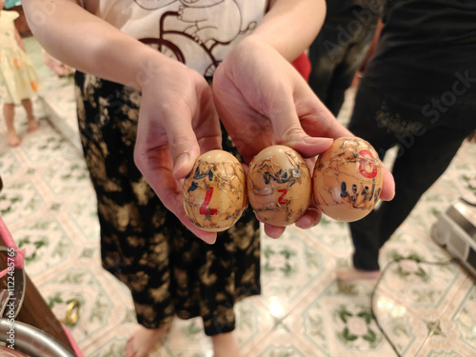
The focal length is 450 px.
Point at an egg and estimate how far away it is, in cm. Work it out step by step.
Location: (347, 179)
Endpoints: (340, 220), (354, 136)
Apparent span = √((354 - 340)² + (220 - 136)²) = 85 px
True span ≈ 5.5 cm
Distance = focal length · true span / apparent span = 450 · 5.5 / 85 = 29.1 cm
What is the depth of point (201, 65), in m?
0.338
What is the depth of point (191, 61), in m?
0.334
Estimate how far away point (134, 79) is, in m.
0.304
